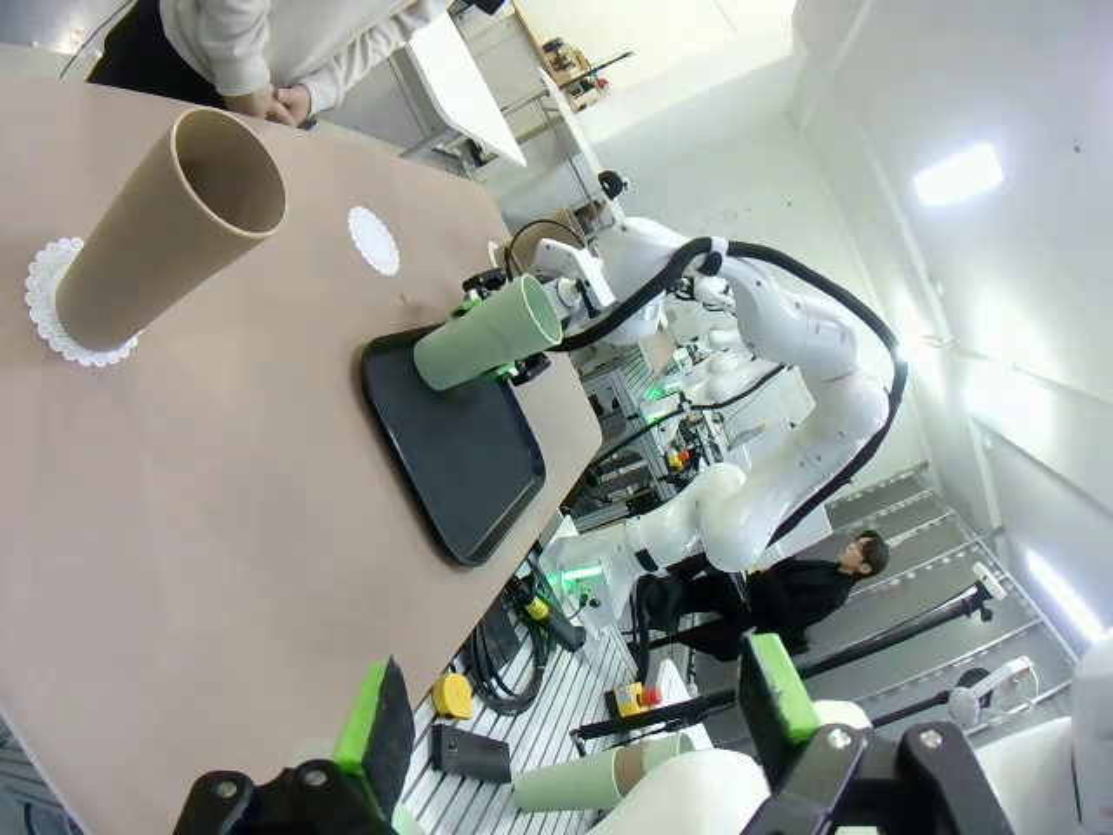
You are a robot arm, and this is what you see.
Question: Output the position of the mint cup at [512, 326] relative to the camera: x, y, z in centimeters, axes x forward, y left, z up.
Answer: (64.7, 4.3, 10.1)

